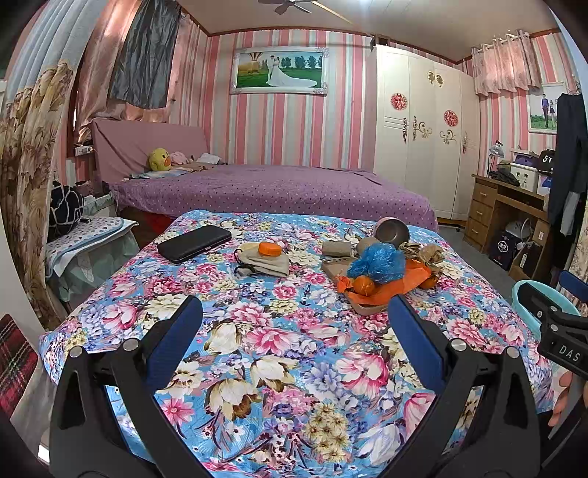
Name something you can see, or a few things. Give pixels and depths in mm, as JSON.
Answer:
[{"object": "floral desk", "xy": [279, 353], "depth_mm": 218}]

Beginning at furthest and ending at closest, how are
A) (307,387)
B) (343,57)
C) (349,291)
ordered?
(343,57), (349,291), (307,387)

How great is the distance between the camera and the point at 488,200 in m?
1.62

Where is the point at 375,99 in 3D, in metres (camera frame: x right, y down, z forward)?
(0.953, -1.563, 2.184)

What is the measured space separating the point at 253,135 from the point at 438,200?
2608 mm

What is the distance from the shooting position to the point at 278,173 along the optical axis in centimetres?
184.1

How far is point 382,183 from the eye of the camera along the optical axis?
62.86 inches

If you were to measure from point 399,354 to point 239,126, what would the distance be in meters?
3.24

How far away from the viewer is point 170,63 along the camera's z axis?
155.9 cm

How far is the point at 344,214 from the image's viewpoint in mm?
1153

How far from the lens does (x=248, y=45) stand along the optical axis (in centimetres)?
239.8

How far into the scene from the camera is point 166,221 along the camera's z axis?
47.77 inches

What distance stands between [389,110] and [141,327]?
2.76 m

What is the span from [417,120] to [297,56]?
71.57 inches

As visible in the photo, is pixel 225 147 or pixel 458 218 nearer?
pixel 458 218

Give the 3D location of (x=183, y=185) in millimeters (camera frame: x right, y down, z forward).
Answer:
(-671, -300, 1255)

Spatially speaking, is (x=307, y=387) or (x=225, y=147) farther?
(x=225, y=147)

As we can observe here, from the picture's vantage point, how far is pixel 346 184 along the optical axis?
1.37m
